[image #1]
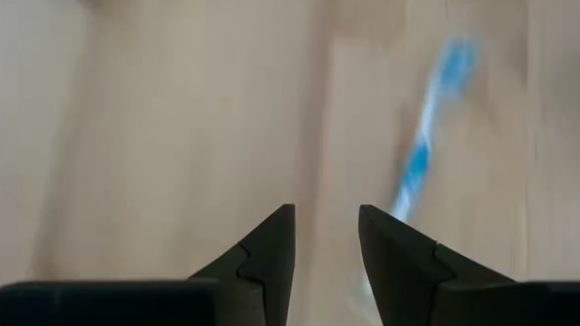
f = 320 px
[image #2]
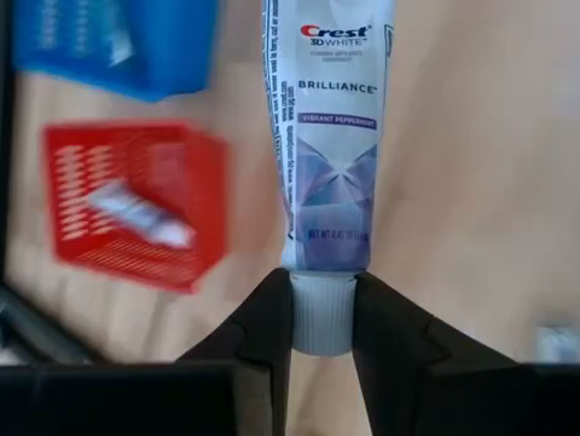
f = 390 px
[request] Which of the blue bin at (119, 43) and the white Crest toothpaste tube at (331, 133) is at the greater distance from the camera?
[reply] The blue bin is the more distant one.
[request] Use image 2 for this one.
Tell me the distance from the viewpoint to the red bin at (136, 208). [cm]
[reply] About 31.4 cm from the camera.
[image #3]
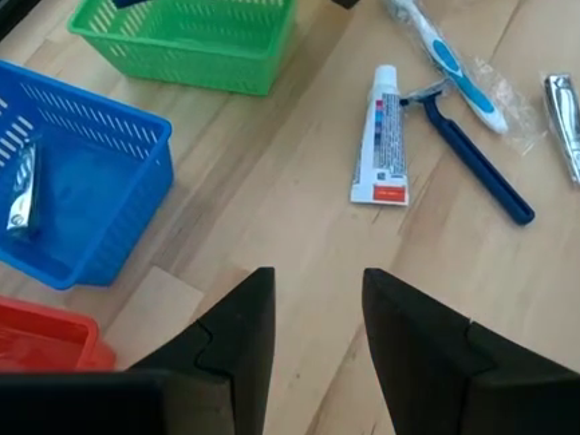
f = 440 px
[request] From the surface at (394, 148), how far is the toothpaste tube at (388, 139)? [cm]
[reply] Around 0.7 cm, point to point.
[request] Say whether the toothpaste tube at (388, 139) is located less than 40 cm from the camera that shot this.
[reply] Yes.
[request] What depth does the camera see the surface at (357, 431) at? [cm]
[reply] The surface at (357, 431) sits about 23.6 cm away.
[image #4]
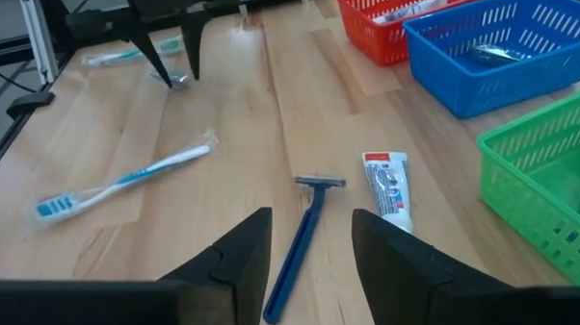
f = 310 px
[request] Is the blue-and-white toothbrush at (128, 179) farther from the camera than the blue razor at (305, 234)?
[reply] Yes.
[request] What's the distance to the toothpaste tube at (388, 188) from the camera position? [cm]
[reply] I'd estimate 23.3 cm.
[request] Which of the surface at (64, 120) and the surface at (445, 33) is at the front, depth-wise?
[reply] The surface at (445, 33) sits closer.
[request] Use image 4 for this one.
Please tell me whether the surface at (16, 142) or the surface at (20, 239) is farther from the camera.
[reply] It's the surface at (16, 142).
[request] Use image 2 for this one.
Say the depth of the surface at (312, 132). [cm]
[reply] That's 9.0 cm.
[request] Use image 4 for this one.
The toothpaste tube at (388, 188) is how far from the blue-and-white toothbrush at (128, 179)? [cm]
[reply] Looks like 23.2 cm.
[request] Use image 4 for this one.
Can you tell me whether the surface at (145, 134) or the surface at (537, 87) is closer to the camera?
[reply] Going with the surface at (537, 87).
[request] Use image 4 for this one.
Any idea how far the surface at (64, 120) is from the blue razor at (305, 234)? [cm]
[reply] Roughly 36.1 cm in a straight line.
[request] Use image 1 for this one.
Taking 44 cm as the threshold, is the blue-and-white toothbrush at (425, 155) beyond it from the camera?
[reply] No.
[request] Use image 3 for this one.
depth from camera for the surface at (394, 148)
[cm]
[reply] 28.9 cm from the camera.
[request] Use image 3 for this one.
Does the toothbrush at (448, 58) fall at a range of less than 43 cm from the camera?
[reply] Yes.
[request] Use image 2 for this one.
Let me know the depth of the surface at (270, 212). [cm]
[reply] 28.4 cm, roughly.
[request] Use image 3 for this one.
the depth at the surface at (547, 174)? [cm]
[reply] 28.6 cm.
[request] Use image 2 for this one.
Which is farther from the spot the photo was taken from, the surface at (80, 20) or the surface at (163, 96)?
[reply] The surface at (80, 20), by depth.
